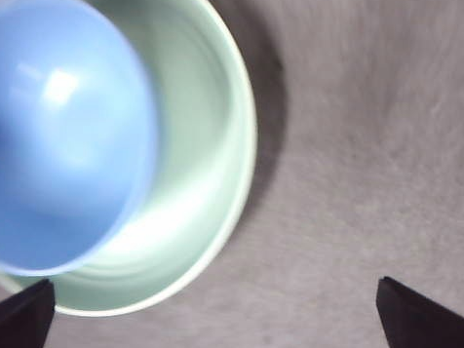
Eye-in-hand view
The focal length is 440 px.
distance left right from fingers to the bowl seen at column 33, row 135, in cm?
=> That's 11.4 centimetres left.
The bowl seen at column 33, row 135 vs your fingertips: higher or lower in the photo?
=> In the photo, the bowl seen at column 33, row 135 appears higher than the fingertips.
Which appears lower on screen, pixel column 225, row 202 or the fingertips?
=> The fingertips are lower in the image.
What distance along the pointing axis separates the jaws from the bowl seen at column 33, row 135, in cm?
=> Around 16.4 centimetres to go.
